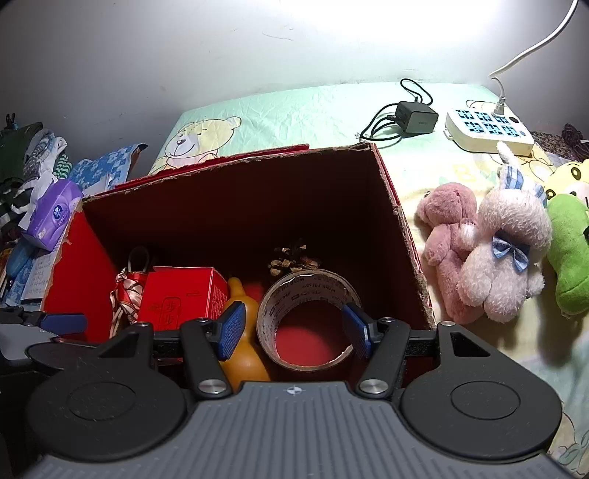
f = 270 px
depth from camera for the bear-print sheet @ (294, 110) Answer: The bear-print sheet @ (294, 110) lies at roughly 49 cm from the camera.
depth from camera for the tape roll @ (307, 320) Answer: The tape roll @ (307, 320) lies at roughly 26 cm from the camera.
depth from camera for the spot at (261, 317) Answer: The spot at (261, 317) lies at roughly 21 cm from the camera.
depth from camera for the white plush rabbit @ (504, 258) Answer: The white plush rabbit @ (504, 258) lies at roughly 18 cm from the camera.
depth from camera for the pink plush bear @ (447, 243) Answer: The pink plush bear @ (447, 243) lies at roughly 25 cm from the camera.
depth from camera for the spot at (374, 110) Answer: The spot at (374, 110) lies at roughly 46 cm from the camera.
